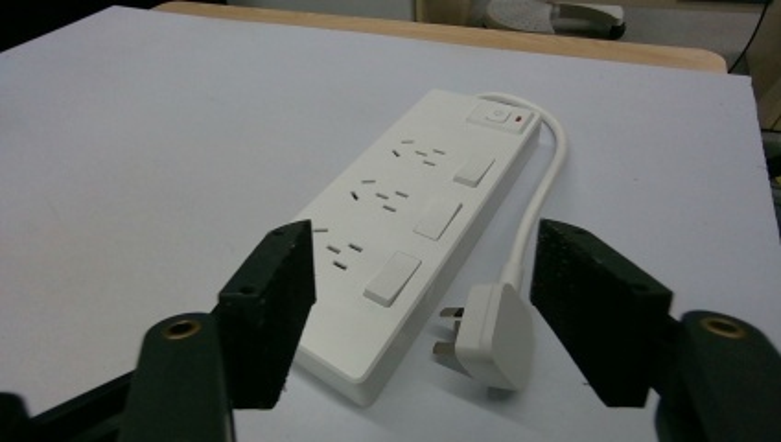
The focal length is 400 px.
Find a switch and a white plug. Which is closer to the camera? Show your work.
Switch: pixel (384, 290), depth ≈ 17.7 cm
White plug: pixel (492, 348), depth ≈ 14.7 cm
Compare the depths: 14.7 < 17.7
Closer to the camera: white plug
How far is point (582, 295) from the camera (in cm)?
8.2
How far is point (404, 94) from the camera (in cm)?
34.6
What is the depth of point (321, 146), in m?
0.304
